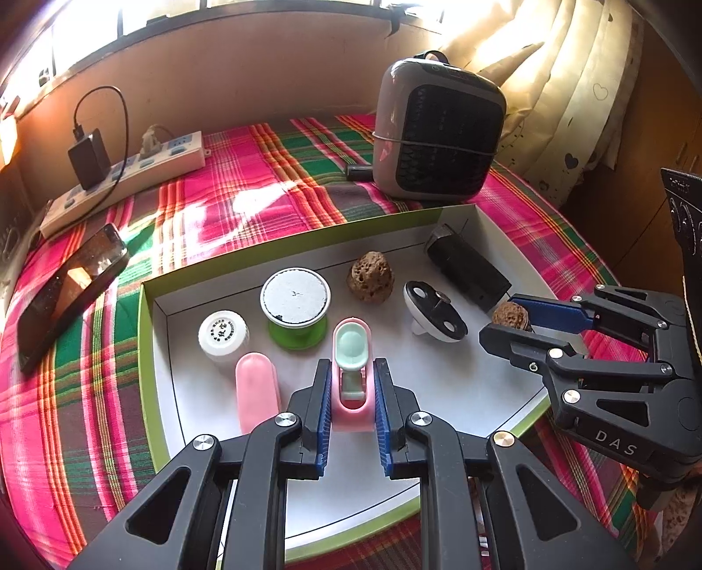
Are the camera and pixel (x=470, y=421) separated by more than 19cm?
no
If you stretched a string from pixel (x=326, y=408) straight to pixel (x=470, y=421), how long would it be? Roughly is fine.
around 9cm
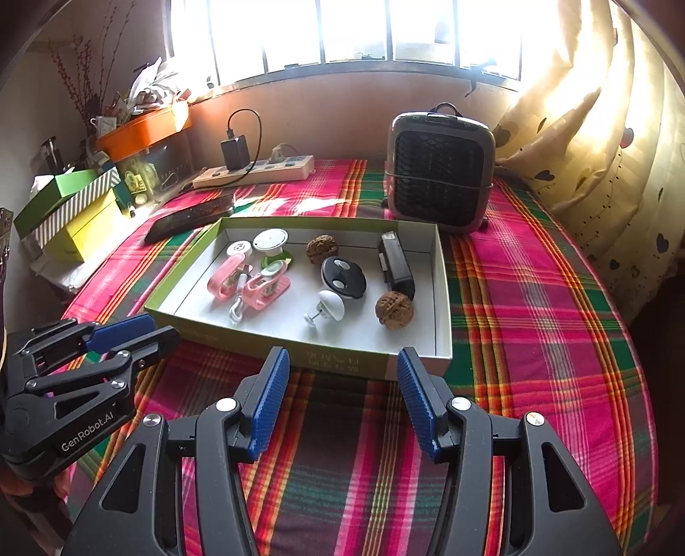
Are the camera and pixel (x=369, y=197) separated by more than 20cm?
yes
If you stretched a string from pixel (x=350, y=201) straight to pixel (x=416, y=440), how long would it be? Roughly is fine.
around 31cm
